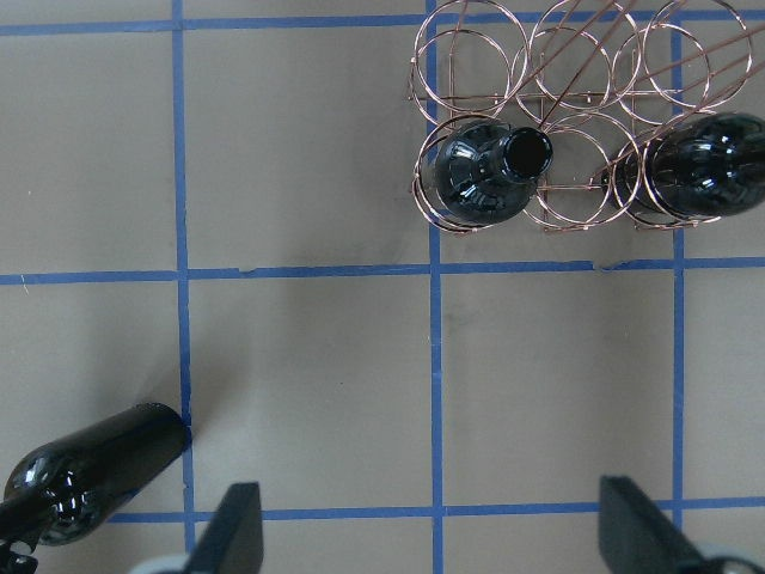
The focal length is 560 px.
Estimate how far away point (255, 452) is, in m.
0.544
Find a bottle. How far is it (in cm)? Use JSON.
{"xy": [471, 190], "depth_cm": 36.1}
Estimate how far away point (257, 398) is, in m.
0.542
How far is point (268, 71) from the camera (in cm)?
53.1
